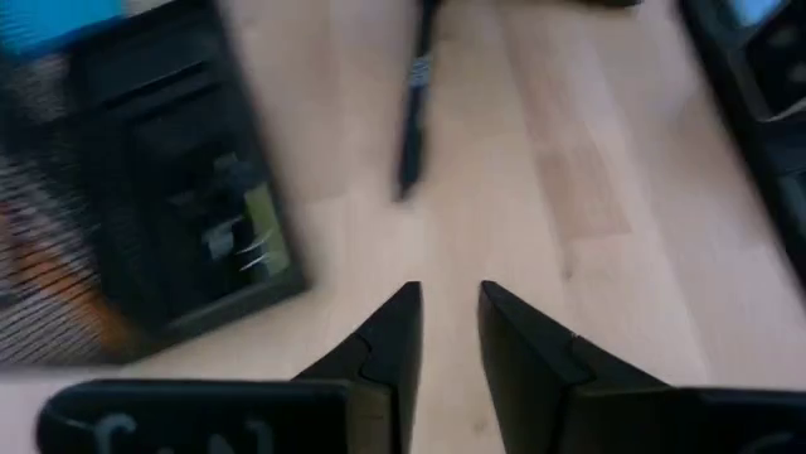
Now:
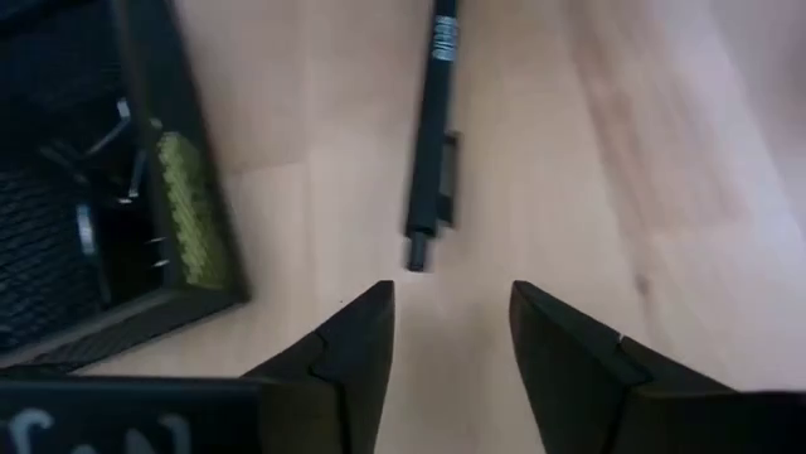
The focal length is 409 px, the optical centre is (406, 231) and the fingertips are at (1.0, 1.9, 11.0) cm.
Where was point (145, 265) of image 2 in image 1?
[245, 266]
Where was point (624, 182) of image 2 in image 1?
[555, 206]
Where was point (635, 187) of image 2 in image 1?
[563, 209]
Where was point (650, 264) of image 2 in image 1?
[573, 259]
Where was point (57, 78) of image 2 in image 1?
[178, 141]
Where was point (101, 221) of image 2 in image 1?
[220, 235]
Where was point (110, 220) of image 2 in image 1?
[225, 234]
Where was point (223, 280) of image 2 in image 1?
[292, 276]
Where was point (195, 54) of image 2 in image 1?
[264, 122]
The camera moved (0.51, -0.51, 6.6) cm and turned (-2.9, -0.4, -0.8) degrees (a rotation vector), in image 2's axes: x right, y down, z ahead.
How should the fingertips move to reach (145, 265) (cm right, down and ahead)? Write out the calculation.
Match in image 1: (245, 266)
Lens distortion: small
Corrected for the turn = (245, 266) rotated by (2.9, 0.4, 0.8) degrees = (248, 243)
Disparity in x = 248 - 145 = 103 px
Pixels from centre = 248 - 406 = -158 px
Depth = (focal length × move right - pixels from centre × move ahead) / disparity = (409 × 0.51 - (-158) × 6.6) / 103 = (208.59 - (-1042.8)) / 103 = 1251.39 / 103 = 12.1 cm
Right of the camera = (x - centre x) × depth / focal length = (145 - 406) × 12.1 / 409 = -7.7 cm
Down from the camera = (y - centre y) × depth / focal length = (265 - 231) × 12.1 / 409 = 1.0 cm
From the fingertips = (right, down, depth) - fingertips = (-7.7, 1.0, 12.1) - (1.0, 1.9, 11.0) = (-8.7, -0.9, 1.1) cm
Between the fingers? no
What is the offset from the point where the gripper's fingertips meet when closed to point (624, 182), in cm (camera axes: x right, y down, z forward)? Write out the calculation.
Match in image 1: (555, 206)
Lens distortion: small
Corrected for the turn = (555, 206) rotated by (2.9, 0.4, 0.8) degrees = (559, 187)
Disparity in x = 559 - 624 = -65 px
Pixels from centre = 559 - 406 = 153 px
Depth = (focal length × move right - pixels from centre × move ahead) / disparity = (409 × 0.51 - 153 × 6.6) / (-65) = (208.59 - 1009.8) / (-65) = -801.21 / (-65) = 12.3 cm
Right of the camera = (x - centre x) × depth / focal length = (624 - 406) × 12.3 / 409 = 6.6 cm
Down from the camera = (y - centre y) × depth / focal length = (182 - 231) × 12.3 / 409 = -1.5 cm
From the fingertips = (right, down, depth) - fingertips = (6.6, -1.5, 12.3) - (1.0, 1.9, 11.0) = (5.6, -3.4, 1.3) cm
Between the fingers? no
